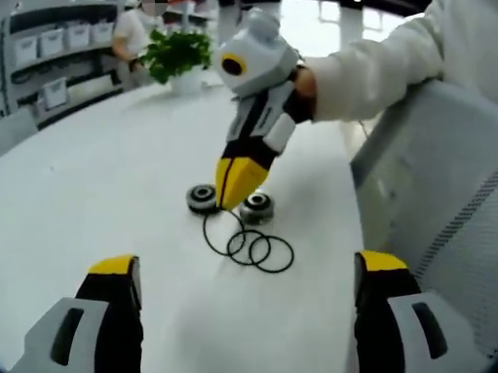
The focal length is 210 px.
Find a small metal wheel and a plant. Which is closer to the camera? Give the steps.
Small metal wheel: at (257, 208), depth: about 21.6 cm
Plant: at (173, 54), depth: about 70.8 cm
Compare the depths: 21.6 < 70.8
Closer: small metal wheel
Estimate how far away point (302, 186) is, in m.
0.280
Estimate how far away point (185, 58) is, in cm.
73.0
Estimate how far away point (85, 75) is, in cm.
184.1
